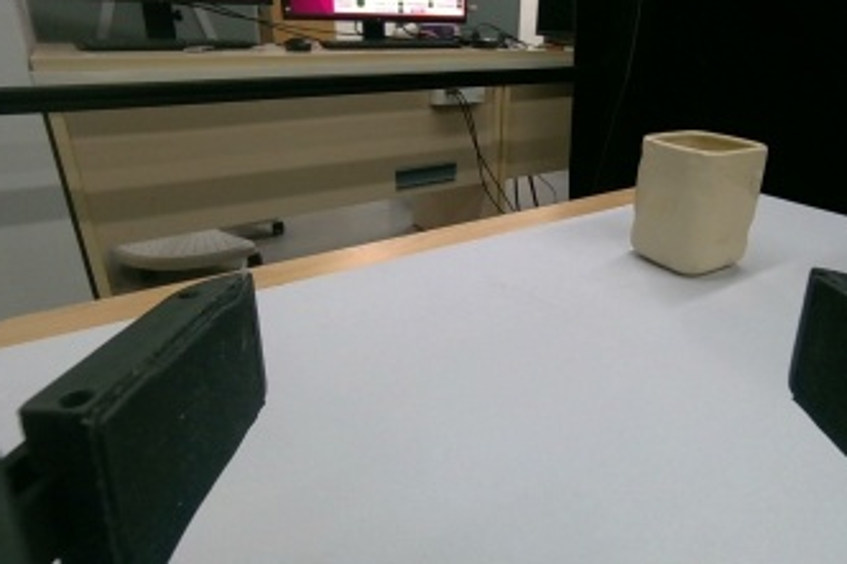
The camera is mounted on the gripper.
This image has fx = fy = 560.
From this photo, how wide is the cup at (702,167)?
About 9.6 cm across.
